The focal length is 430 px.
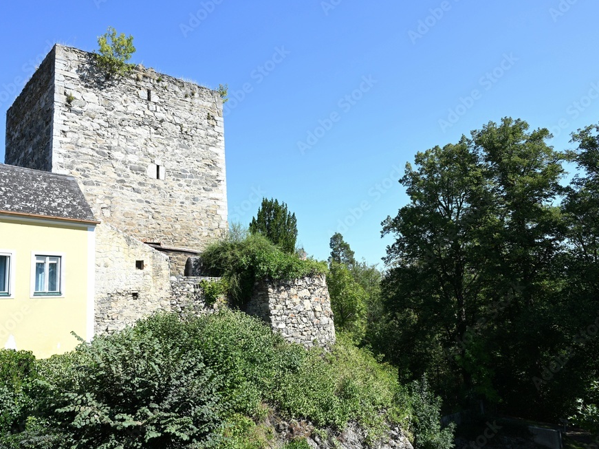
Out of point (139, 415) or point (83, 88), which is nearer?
point (139, 415)

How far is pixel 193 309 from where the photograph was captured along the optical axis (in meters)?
12.0

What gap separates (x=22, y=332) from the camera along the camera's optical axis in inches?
337

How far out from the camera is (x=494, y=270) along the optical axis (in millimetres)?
17397

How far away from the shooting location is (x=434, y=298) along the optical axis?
63.6ft

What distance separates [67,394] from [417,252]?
665 inches

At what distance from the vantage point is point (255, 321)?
12.1 meters

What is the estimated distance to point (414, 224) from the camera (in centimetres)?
2032

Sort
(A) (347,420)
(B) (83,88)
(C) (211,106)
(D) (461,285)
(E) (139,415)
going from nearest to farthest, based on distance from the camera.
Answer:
(E) (139,415) < (A) (347,420) < (B) (83,88) < (C) (211,106) < (D) (461,285)

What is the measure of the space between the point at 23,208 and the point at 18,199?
35 centimetres

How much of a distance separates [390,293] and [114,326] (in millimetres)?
14816

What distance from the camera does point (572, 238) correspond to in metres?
16.5

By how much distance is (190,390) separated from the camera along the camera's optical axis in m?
6.75

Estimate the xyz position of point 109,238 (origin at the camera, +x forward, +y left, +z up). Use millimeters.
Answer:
(10686, 4838, -351)

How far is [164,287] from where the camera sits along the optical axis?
11737 millimetres

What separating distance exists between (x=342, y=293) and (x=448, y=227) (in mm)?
5772

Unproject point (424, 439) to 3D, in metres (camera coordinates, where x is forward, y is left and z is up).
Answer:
(12.53, -3.65, -6.29)

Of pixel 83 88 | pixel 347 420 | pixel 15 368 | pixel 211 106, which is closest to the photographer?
pixel 15 368

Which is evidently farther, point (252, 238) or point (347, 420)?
point (252, 238)

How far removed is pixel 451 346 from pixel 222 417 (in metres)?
14.6

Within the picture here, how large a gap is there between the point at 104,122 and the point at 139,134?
114 cm

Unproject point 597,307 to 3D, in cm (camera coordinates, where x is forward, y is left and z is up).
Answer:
(1454, -1003, -278)
